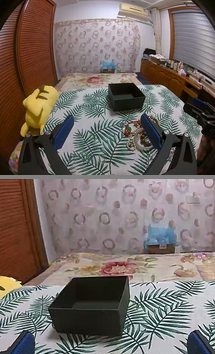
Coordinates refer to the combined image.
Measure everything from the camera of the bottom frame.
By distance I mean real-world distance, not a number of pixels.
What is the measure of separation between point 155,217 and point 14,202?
153.1 cm

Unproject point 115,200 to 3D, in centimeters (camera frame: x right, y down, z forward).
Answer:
(8.6, -78.0, 210.8)

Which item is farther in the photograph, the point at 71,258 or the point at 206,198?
the point at 206,198

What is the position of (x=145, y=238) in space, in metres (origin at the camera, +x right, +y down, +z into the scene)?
(0.449, -0.335, 2.204)

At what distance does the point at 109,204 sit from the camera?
7.020ft

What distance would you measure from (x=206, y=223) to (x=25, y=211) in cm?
188.2

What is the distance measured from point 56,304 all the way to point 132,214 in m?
1.958

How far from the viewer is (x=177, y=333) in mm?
287

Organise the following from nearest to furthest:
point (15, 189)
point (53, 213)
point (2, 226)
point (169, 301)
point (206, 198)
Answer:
point (169, 301) < point (2, 226) < point (15, 189) < point (206, 198) < point (53, 213)

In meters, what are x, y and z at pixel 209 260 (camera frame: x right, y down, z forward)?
(0.769, -0.060, 1.271)

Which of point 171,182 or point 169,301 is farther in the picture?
point 171,182

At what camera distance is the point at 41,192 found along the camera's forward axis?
7.321ft

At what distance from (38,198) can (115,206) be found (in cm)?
100.7

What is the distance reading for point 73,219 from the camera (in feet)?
7.516

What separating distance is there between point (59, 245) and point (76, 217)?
45.4 centimetres

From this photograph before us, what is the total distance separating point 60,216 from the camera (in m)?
2.306

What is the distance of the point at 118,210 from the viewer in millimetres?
2146

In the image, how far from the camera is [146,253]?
87.87 inches

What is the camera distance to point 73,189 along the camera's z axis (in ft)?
7.052

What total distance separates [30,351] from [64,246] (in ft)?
7.971

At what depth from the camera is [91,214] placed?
2.222 m

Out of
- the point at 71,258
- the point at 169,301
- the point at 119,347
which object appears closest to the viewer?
the point at 119,347

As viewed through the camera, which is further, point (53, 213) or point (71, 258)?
point (53, 213)
